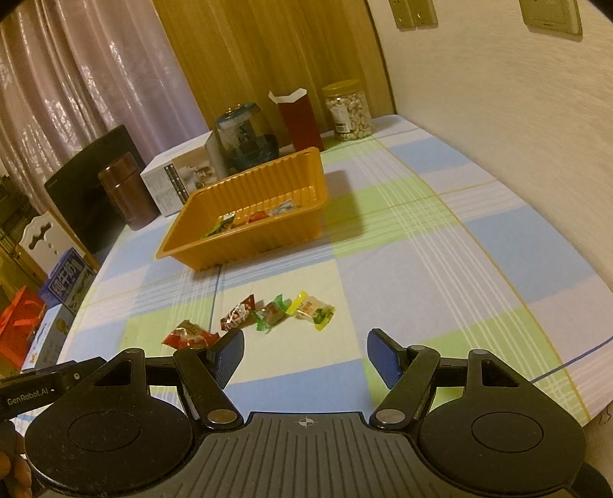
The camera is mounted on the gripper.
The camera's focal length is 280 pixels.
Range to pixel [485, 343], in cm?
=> 21 centimeters
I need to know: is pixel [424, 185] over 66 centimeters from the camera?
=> No
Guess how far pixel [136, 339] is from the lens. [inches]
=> 14 inches
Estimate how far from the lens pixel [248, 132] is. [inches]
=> 23 inches
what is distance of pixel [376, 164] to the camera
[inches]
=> 20 inches
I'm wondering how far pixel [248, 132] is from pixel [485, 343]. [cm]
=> 60 centimeters
